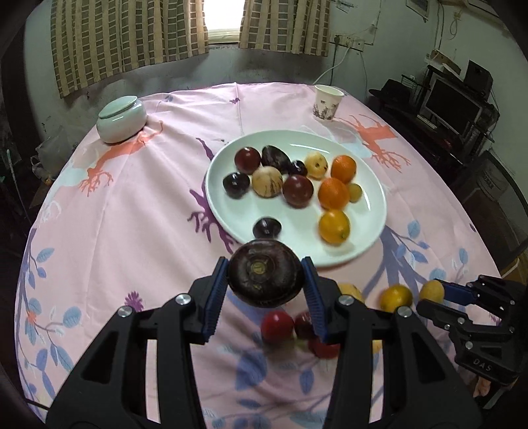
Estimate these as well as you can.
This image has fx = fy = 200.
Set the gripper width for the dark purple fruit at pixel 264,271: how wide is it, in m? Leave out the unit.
0.040

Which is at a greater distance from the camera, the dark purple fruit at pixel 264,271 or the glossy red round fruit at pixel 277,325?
glossy red round fruit

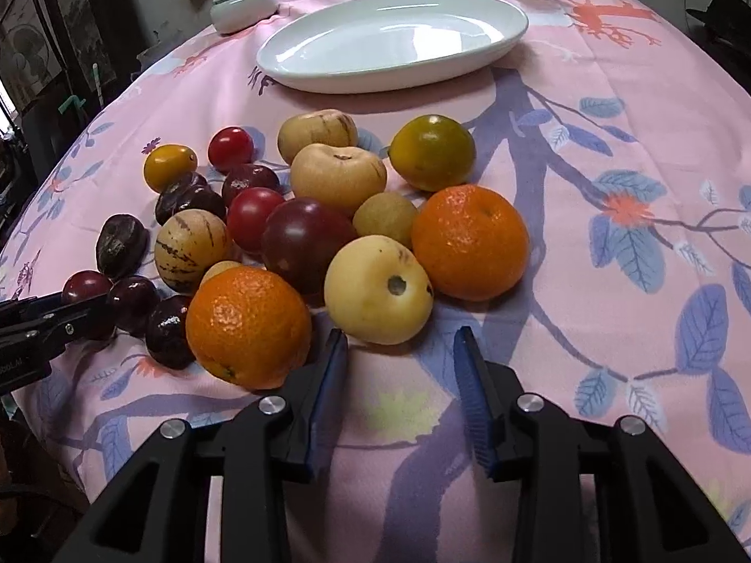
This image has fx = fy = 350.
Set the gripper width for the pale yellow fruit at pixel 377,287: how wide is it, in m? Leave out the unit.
0.037

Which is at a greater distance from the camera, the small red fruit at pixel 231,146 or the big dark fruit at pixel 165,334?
small red fruit

